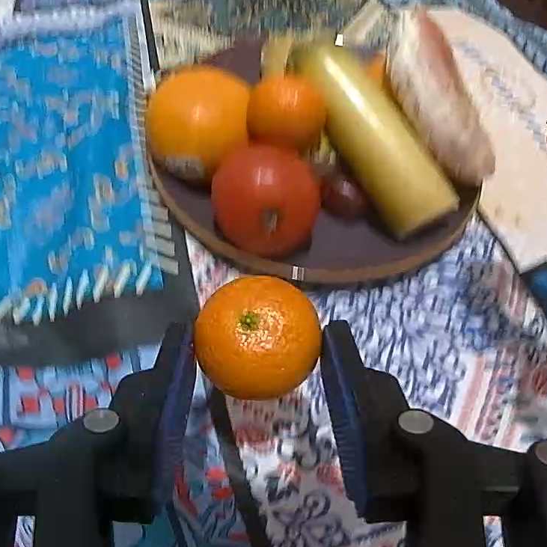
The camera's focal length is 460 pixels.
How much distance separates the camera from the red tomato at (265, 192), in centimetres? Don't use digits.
Nineteen centimetres
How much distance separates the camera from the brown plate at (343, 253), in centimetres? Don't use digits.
Twenty-two centimetres
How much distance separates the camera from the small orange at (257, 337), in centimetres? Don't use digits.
Eleven centimetres
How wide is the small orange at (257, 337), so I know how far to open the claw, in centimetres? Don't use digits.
Three centimetres
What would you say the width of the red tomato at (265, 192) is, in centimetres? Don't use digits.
Five centimetres
